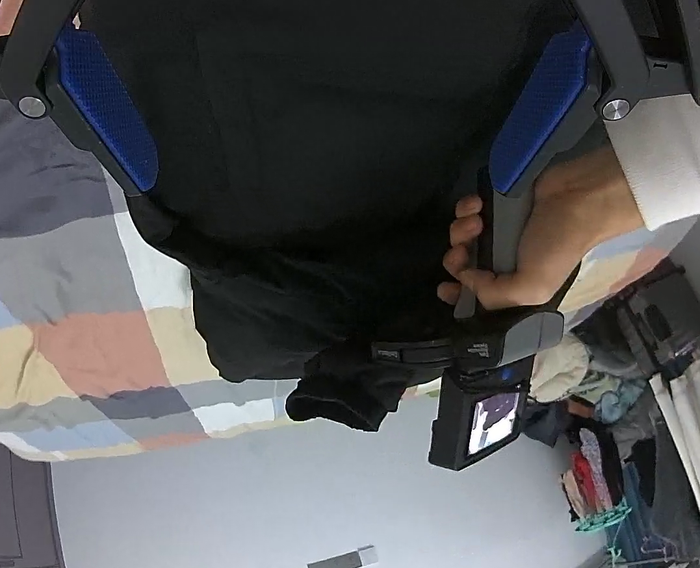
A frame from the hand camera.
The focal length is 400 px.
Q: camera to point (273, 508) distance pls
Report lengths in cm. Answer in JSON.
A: {"answer_cm": 172.5}
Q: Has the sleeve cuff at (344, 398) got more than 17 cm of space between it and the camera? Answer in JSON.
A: {"answer": true}
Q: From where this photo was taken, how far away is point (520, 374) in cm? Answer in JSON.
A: {"answer_cm": 26.6}
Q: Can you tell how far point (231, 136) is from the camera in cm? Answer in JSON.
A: {"answer_cm": 26.4}
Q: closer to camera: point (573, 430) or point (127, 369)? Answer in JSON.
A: {"answer": "point (127, 369)"}
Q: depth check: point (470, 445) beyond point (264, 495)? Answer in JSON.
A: {"answer": false}
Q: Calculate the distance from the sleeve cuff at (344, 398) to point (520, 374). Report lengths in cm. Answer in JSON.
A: {"answer_cm": 12.9}
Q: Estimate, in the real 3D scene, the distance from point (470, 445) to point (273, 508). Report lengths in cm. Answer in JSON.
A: {"answer_cm": 182.8}
